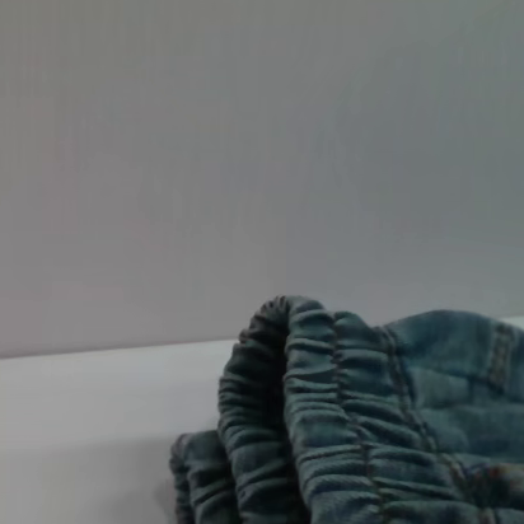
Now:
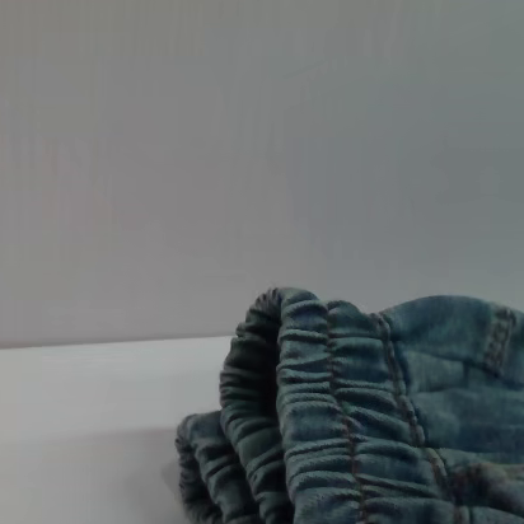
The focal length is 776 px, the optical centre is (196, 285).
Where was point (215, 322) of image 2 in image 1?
[207, 328]
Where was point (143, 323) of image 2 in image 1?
[132, 331]
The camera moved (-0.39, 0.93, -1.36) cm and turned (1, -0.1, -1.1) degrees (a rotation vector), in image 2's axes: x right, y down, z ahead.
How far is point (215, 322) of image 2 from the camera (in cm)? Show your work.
Match in image 1: (207, 328)
Lens distortion: small
Without the rotation = (207, 328) rotated by (-1, 0.1, 1.1) degrees = (207, 342)
Shift in y = 342 - 322 = 20 px
Pixels from centre = 342 - 285 = 57 px
Depth = (focal length * move down - pixels from centre * move ahead) / shift = (776 * 0.93 - 57 * (-1.36)) / 20 = (721.68 - (-77.52)) / 20 = 799.2 / 20 = 40.0 cm
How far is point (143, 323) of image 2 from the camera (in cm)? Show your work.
Match in image 1: (132, 331)
Lens distortion: small
Without the rotation = (132, 331) rotated by (-1, 0.1, 1.1) degrees = (132, 343)
Shift in y = 343 - 323 = 20 px
Pixels from centre = 343 - 285 = 58 px
Depth = (focal length * move down - pixels from centre * move ahead) / shift = (776 * 0.93 - 58 * (-1.36)) / 20 = (721.68 - (-78.88)) / 20 = 800.56 / 20 = 40.0 cm
